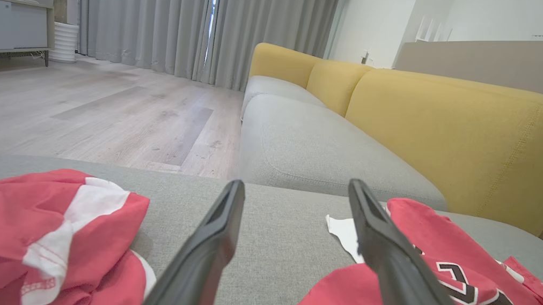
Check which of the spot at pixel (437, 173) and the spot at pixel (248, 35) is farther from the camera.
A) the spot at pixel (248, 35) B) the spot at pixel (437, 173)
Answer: A
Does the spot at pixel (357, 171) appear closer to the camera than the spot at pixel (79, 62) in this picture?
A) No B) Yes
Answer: B
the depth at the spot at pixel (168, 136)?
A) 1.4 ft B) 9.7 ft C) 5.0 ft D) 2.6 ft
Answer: C
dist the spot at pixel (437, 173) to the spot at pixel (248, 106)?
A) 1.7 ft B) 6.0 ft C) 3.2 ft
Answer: C
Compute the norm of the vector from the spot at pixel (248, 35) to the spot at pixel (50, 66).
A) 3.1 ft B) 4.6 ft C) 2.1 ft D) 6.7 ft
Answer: D
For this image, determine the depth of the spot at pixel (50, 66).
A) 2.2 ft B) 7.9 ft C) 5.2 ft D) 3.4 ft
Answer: B
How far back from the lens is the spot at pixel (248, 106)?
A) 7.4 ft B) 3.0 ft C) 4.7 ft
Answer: C
